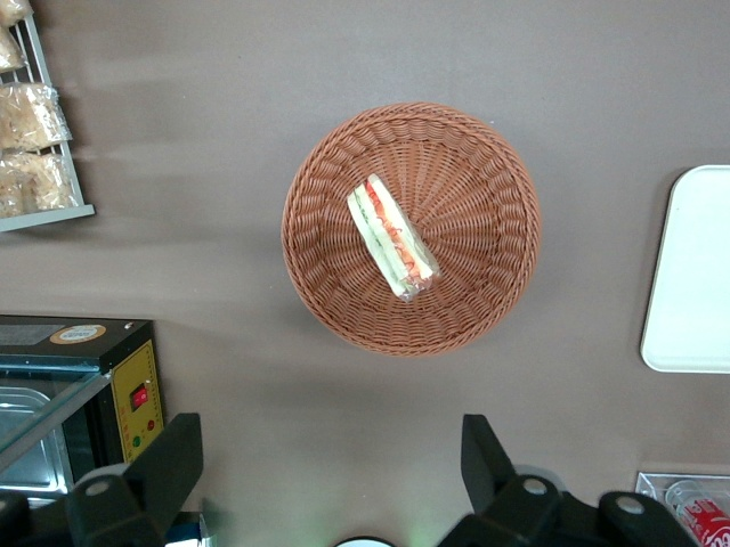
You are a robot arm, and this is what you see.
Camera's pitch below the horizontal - 74 deg
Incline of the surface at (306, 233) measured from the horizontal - 58 deg
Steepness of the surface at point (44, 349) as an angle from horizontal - 86 deg
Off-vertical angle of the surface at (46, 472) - 86 deg
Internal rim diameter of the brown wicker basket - 27.4 cm
